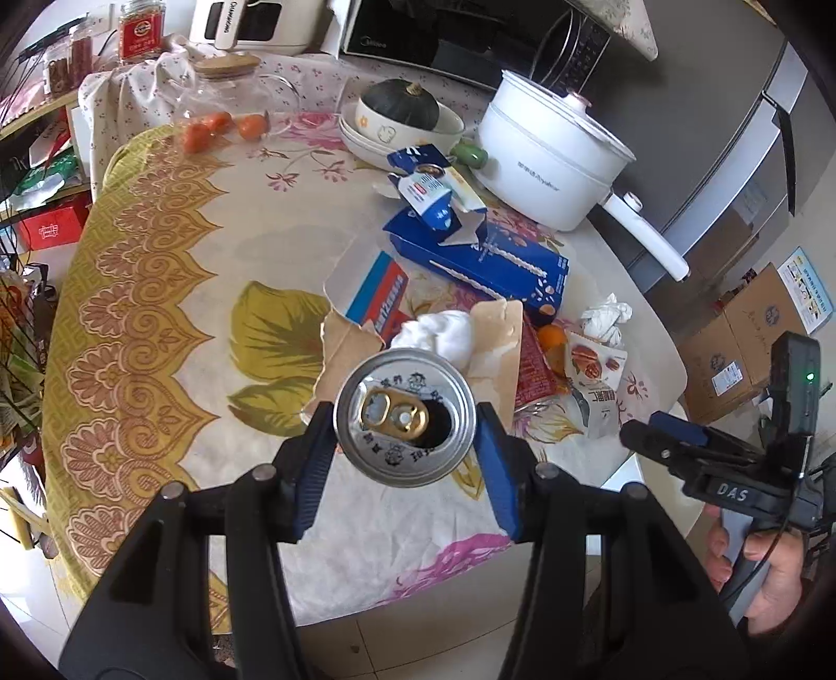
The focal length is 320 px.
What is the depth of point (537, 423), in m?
0.244
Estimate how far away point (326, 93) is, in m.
0.411
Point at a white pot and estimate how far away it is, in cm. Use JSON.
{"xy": [553, 163], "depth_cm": 33.6}
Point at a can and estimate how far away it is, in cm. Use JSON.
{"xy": [405, 411], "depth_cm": 10.0}
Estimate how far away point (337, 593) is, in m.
0.138
